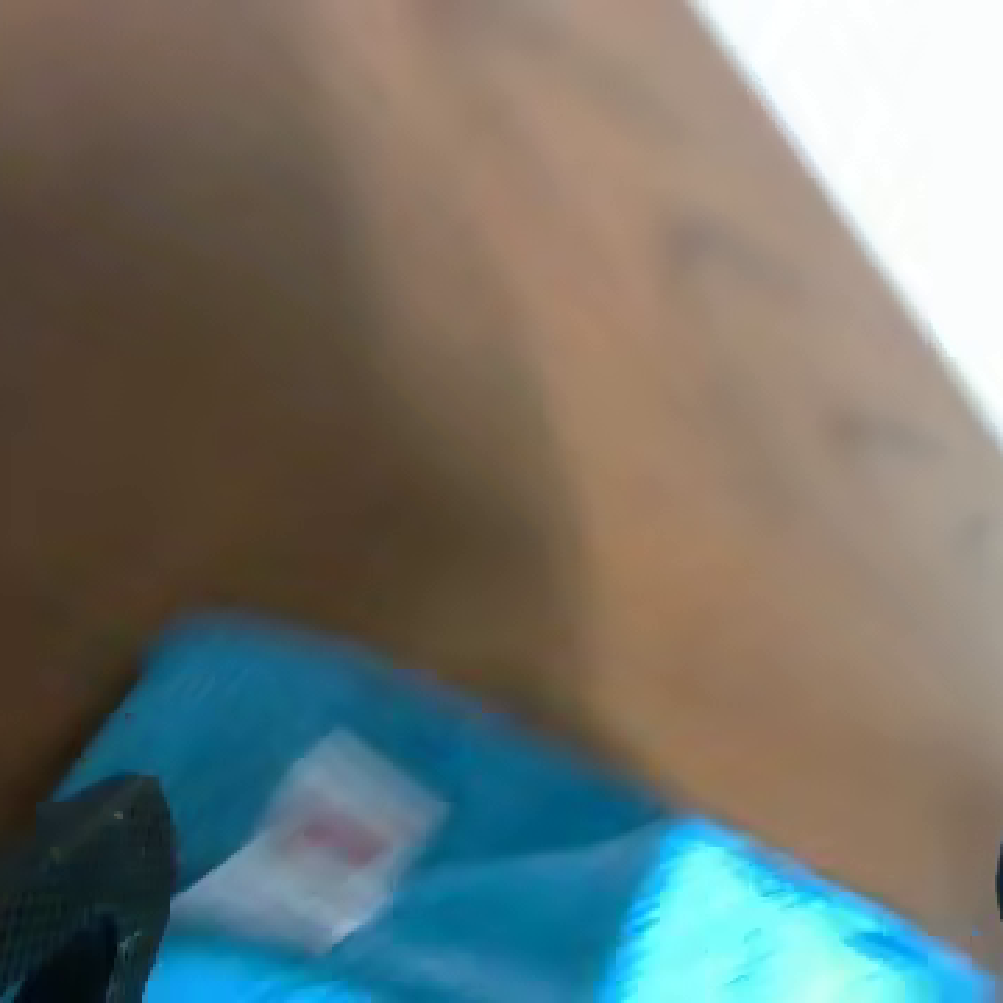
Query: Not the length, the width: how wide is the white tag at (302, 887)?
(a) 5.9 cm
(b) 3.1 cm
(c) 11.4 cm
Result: b
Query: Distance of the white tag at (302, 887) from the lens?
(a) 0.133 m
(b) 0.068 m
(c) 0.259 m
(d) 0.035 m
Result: a
